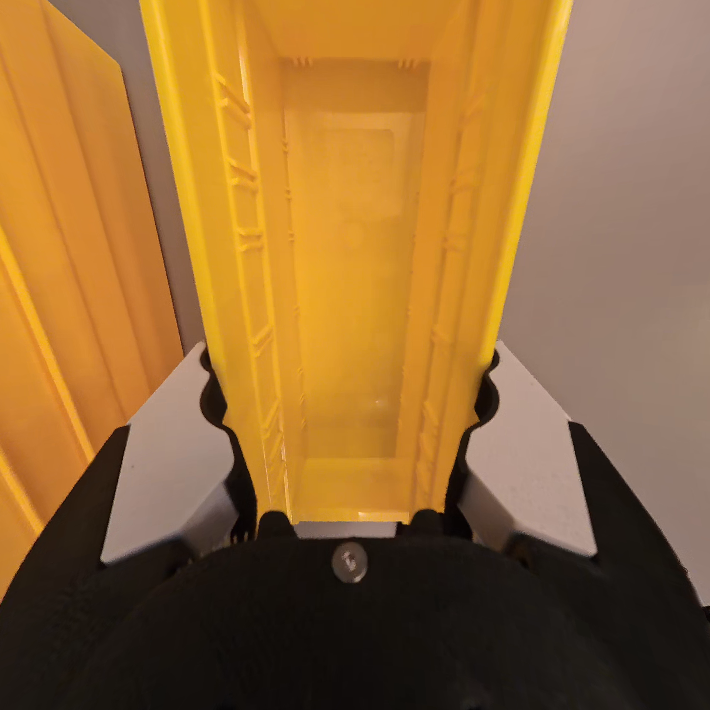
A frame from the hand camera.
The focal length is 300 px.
Between the point at column 680, row 518 and the point at column 176, row 146, the lens is nearest to the point at column 176, row 146.
Of the point at column 148, row 212 and the point at column 462, row 442, the one in front from the camera's view is the point at column 462, row 442.
The estimated depth of the point at column 409, row 121 from the camera is 16.2cm.
The point at column 101, row 328 has a depth from the camera of 13.5cm.
The camera sees the point at column 214, row 297 at a depth of 10.4cm.
Going straight from the point at column 148, row 212 to the point at column 409, row 121 covers 15.8cm.
